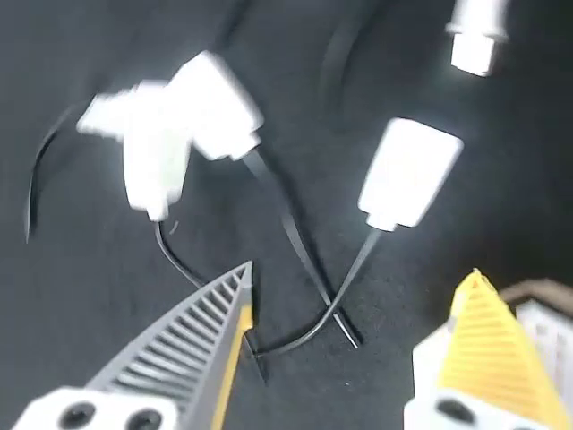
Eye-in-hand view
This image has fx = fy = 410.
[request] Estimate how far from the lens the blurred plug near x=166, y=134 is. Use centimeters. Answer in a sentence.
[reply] The depth of the blurred plug near x=166, y=134 is 23 centimeters.
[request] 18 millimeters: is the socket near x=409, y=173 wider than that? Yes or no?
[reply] Yes.
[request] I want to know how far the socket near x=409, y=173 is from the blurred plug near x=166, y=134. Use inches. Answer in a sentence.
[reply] As the crow flies, the socket near x=409, y=173 to the blurred plug near x=166, y=134 is 5 inches.
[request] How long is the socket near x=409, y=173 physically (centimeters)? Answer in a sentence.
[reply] From one end to the other, the socket near x=409, y=173 is roughly 6 centimeters.
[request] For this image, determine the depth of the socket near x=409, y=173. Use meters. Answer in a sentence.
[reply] The range from the camera to the socket near x=409, y=173 is 0.22 meters.
